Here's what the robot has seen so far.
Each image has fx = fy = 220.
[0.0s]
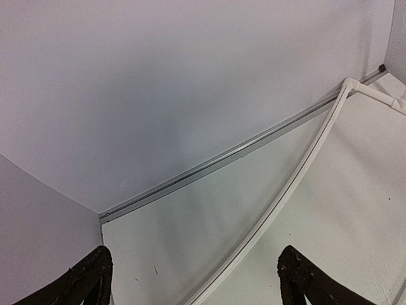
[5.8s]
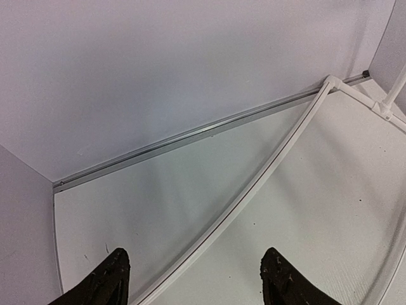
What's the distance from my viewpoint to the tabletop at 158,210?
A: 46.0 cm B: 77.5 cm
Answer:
A
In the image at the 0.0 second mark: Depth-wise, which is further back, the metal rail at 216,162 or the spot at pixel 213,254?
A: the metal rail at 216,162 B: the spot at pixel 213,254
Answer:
A
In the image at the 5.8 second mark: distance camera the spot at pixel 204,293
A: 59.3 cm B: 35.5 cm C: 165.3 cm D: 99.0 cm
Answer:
B
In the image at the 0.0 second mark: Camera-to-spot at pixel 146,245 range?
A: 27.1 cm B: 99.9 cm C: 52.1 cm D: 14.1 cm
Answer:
C
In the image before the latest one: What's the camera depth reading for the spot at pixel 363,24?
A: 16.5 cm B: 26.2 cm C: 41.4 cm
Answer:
C
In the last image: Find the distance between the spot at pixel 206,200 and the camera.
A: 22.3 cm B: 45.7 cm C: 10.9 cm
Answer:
B
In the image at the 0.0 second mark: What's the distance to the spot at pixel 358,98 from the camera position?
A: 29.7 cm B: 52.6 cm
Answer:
B
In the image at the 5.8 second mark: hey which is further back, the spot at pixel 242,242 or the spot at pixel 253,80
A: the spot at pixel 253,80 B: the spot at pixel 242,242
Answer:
A
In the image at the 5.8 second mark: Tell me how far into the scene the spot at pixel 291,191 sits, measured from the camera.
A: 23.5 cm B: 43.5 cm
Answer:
B
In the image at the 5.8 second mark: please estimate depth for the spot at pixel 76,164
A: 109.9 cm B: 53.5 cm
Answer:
B
